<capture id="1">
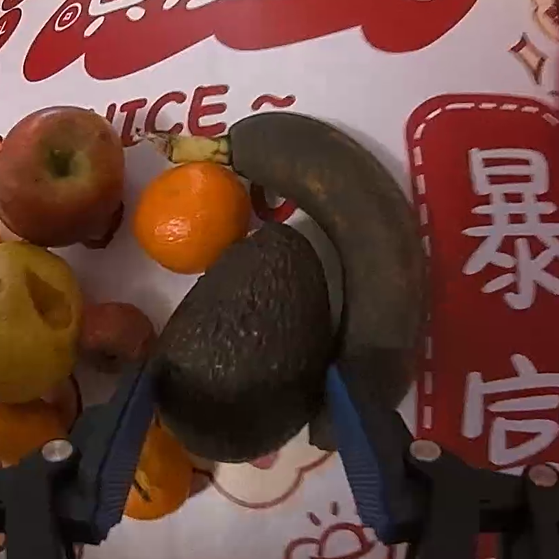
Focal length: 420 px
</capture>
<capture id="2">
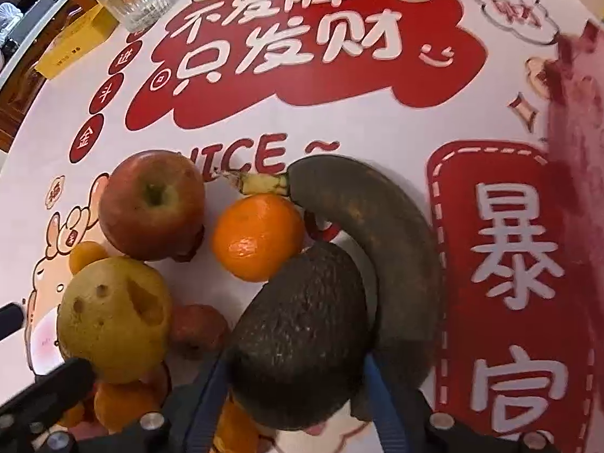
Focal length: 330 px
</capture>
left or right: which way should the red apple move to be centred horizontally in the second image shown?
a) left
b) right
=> b)
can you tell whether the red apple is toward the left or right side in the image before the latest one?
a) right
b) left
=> b)
